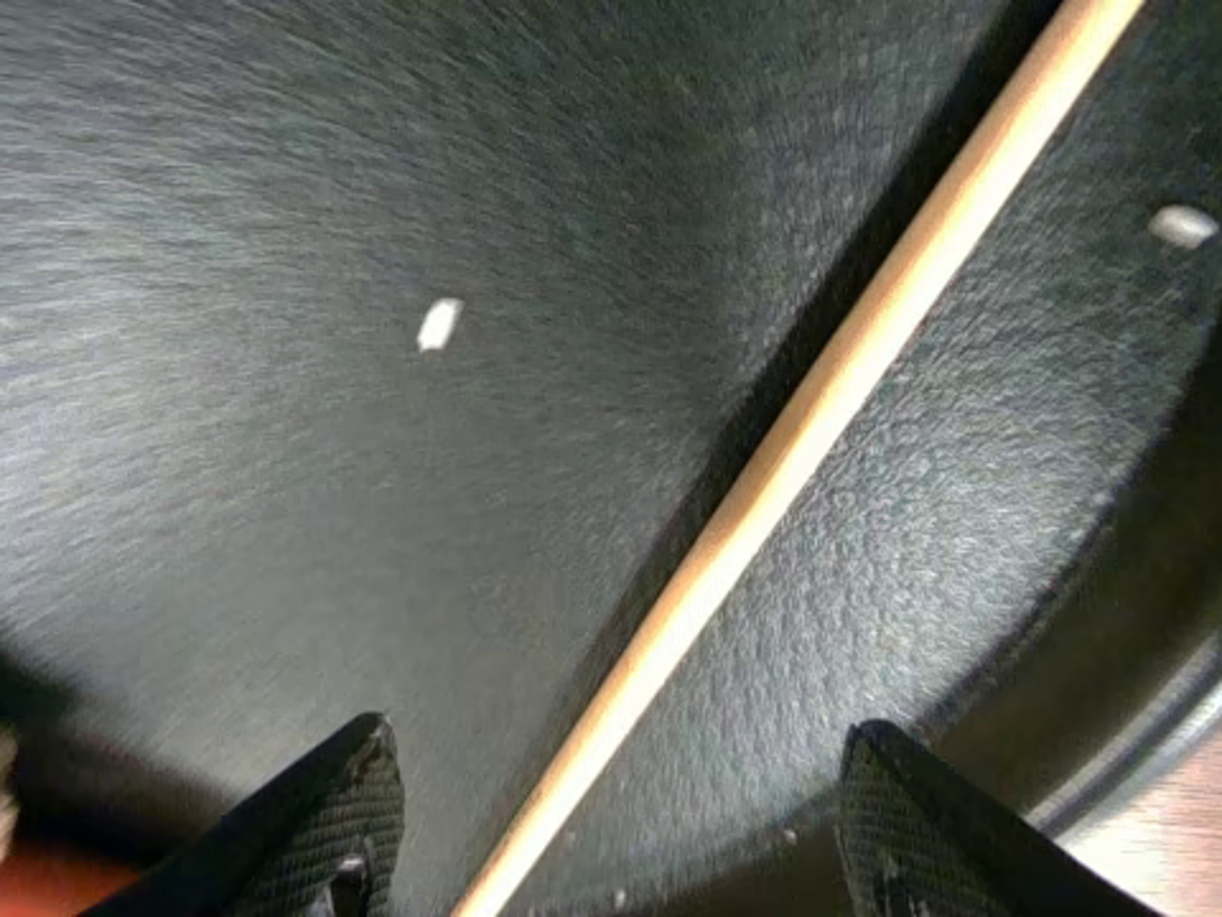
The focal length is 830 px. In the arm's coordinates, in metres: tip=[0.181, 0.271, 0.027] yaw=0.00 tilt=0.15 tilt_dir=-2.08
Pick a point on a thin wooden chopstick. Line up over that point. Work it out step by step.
Thin wooden chopstick: at (836, 406)
Going straight down, the gripper lands at: (639, 561)
Offset right in the picture: about 0.026 m
Offset up in the picture: about 0.028 m
Picture right, in the arm's axes = (cos(yaw), sin(yaw)) = (cos(0.00), sin(0.00)) = (1.000, 0.000)
Picture up, in the arm's axes = (-sin(yaw), cos(yaw)) = (0.000, 1.000)
Move = offset right * picture right + offset up * picture up = 0.026 * (1.000, 0.000) + 0.028 * (0.000, 1.000) = (0.026, 0.028) m
Goal = tip + move = (0.181, 0.271) + (0.026, 0.028) = (0.207, 0.299) m
Distance to move = sqrt(0.026^2 + 0.028^2) = 0.038 m
Lined up before moving (within 0.02 m)? 0.038 >= 0.02, so no
